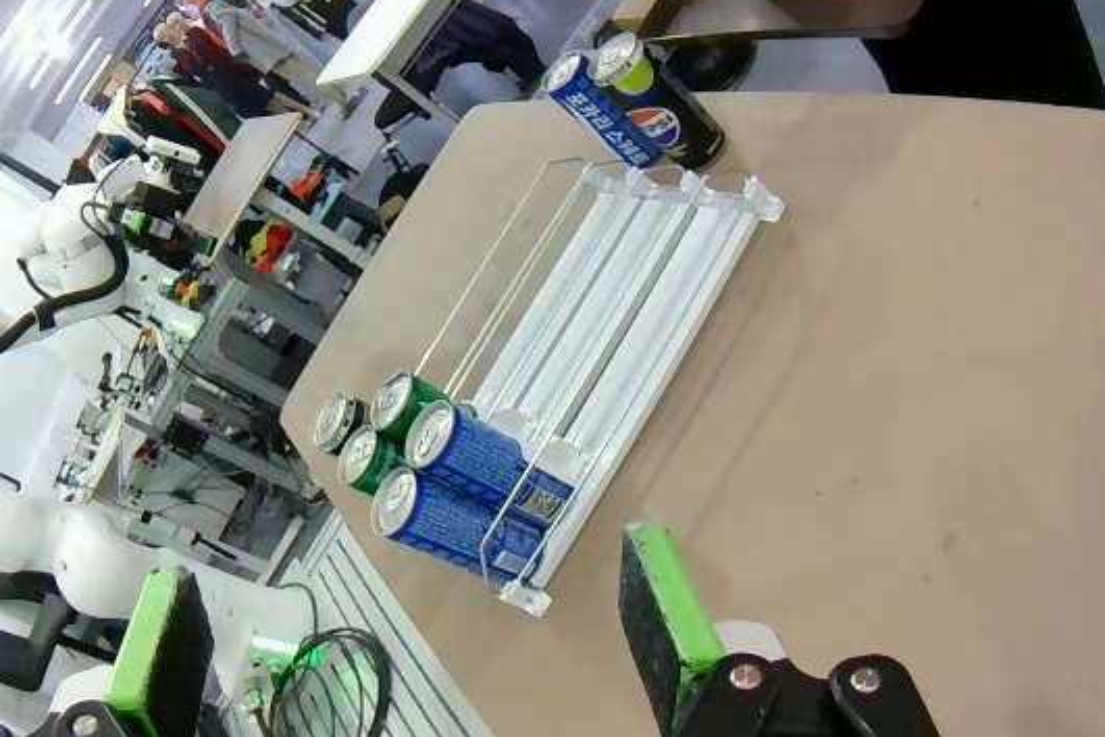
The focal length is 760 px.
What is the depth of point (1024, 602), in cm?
29.9
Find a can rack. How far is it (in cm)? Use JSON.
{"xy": [575, 354], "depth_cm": 67.0}
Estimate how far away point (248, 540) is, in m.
3.273
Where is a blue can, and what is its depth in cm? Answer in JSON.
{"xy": [421, 515], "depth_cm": 51.3}
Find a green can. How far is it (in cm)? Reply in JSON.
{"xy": [371, 459], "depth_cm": 58.1}
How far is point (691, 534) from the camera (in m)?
0.494
